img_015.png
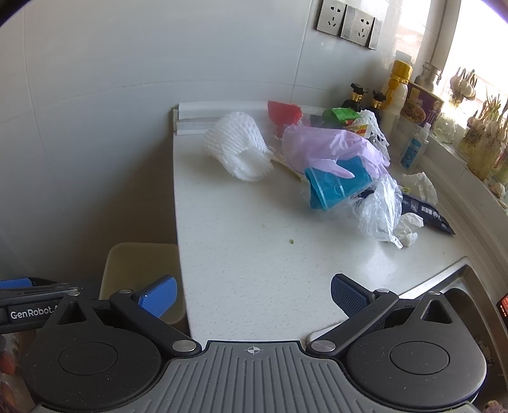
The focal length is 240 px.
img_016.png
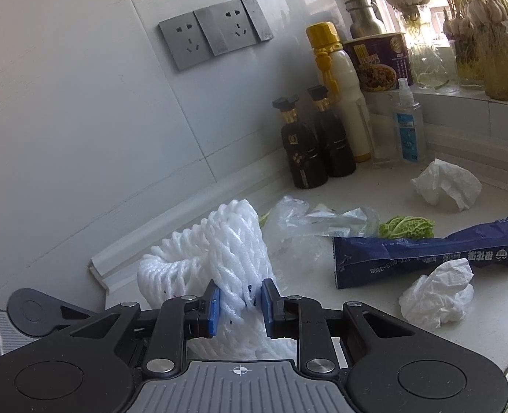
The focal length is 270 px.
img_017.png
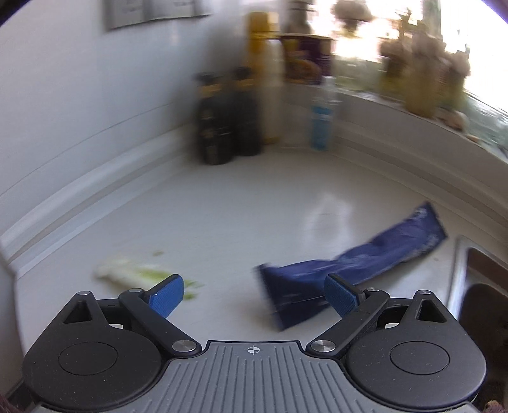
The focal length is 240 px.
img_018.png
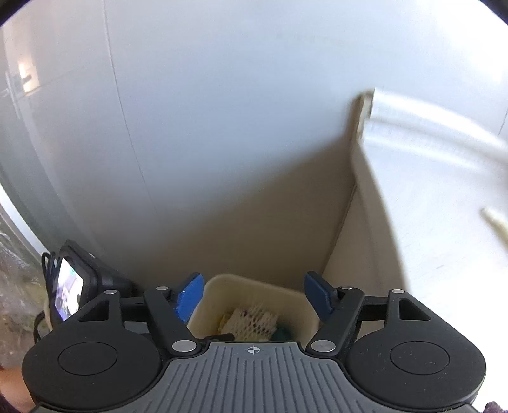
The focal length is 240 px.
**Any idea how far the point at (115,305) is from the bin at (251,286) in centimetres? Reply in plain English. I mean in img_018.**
roughly 39 cm

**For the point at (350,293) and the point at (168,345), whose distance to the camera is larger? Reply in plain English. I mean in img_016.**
The point at (350,293), by depth.

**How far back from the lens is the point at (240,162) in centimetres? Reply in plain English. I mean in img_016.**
I'd say 45 cm.

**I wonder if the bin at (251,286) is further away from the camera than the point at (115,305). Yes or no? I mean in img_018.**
Yes

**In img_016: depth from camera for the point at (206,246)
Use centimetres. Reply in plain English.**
Around 14 cm.

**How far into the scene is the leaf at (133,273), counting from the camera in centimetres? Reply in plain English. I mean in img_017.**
About 19 cm.

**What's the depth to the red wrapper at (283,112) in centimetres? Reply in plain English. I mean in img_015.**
The camera is 39 cm from the red wrapper at (283,112).

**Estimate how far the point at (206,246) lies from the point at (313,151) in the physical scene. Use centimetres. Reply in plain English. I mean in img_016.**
32 cm

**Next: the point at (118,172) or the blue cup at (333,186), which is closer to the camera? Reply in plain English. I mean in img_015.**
Looks like the blue cup at (333,186).

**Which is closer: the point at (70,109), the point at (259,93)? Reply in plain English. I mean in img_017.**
It looks like the point at (70,109) is nearer.

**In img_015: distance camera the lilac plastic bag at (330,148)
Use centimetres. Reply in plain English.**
About 31 cm from the camera.

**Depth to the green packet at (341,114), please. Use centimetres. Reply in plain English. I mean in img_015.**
About 39 cm from the camera.

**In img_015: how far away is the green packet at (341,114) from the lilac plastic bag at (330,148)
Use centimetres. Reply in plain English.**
My estimate is 13 cm.

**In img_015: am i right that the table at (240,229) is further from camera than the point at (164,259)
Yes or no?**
No

